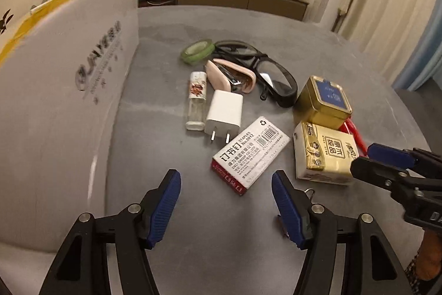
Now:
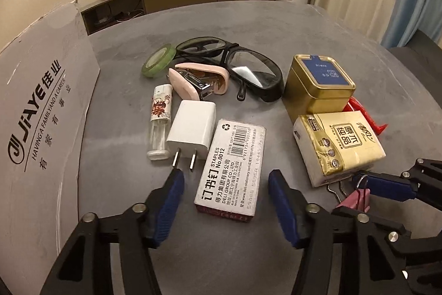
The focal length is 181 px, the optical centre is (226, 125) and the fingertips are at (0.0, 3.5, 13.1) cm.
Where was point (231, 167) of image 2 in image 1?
[251, 149]
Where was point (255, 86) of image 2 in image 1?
[275, 92]
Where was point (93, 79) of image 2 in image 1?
[133, 50]
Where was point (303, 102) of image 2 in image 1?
[307, 113]
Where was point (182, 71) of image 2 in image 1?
[219, 66]
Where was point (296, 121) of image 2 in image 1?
[297, 125]
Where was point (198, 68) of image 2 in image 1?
[233, 67]
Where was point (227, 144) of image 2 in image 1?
[257, 134]
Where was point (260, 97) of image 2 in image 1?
[277, 102]
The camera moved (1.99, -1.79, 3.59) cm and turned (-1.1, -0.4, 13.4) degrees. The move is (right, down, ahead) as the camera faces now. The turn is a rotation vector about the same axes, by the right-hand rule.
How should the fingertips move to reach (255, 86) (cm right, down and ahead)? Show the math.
Match in image 1: (275, 92)
Lens distortion: too large to triangulate
Estimated depth ≈ 16.4 cm
Right of the camera = (x - centre x) · depth / focal length = (255 - 226) · 16.4 / 181 = 2.6 cm
Down from the camera = (y - centre y) · depth / focal length = (86 - 125) · 16.4 / 181 = -3.5 cm
Offset = (right, down, depth) - fingertips = (2.6, -3.5, 16.4) - (0.0, 3.5, 13.1) = (2.6, -7.0, 3.3) cm
Would the fingertips close on that exact spot? no
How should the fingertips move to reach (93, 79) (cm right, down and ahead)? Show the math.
Match in image 1: (133, 50)
Lens distortion: too large to triangulate
Estimated depth ≈ 18.3 cm
Right of the camera ≈ -17.1 cm
Down from the camera ≈ -6.0 cm
Offset = (right, down, depth) - fingertips = (-17.1, -6.0, 18.3) - (0.0, 3.5, 13.1) = (-17.1, -9.5, 5.2) cm
Would the fingertips close on that exact spot? no
